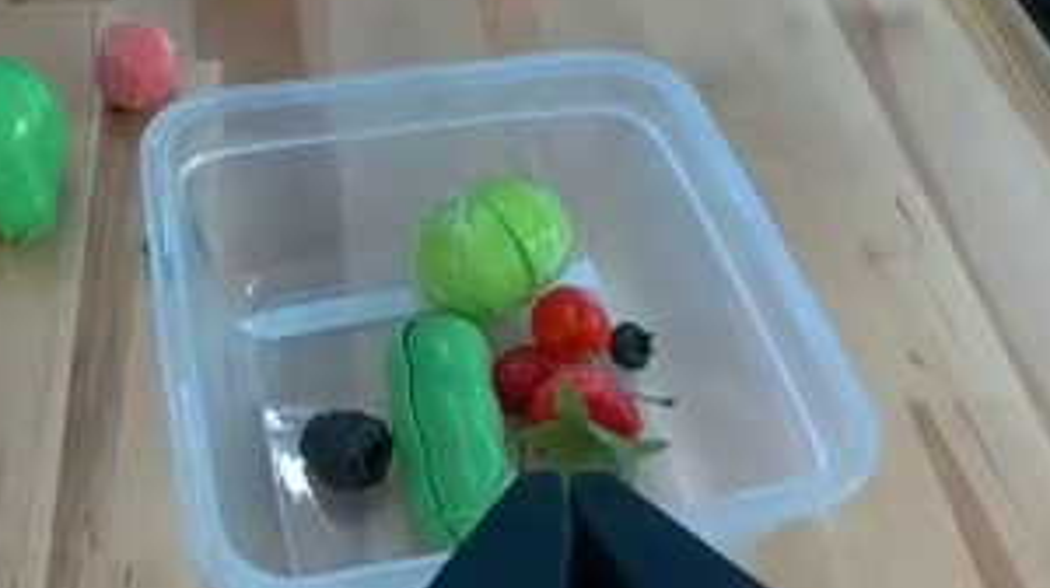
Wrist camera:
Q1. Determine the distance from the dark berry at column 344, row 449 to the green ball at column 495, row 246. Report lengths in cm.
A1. 8.1

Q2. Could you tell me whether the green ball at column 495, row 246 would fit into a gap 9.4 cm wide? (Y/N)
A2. Y.

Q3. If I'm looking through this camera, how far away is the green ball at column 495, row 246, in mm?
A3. 357

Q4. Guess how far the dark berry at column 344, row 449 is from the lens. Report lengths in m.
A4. 0.324

